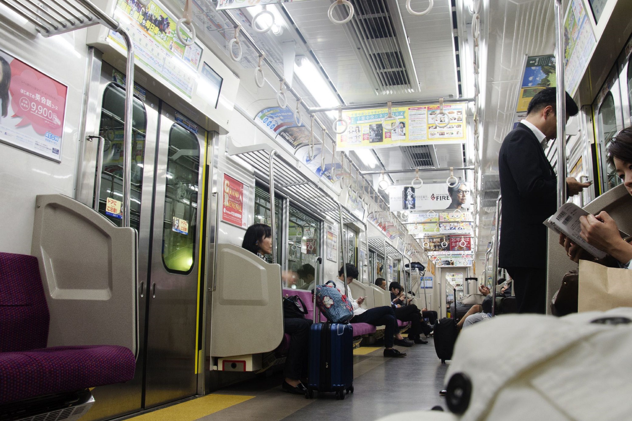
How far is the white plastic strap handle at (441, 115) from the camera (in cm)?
629.3
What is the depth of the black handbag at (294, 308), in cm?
442.6
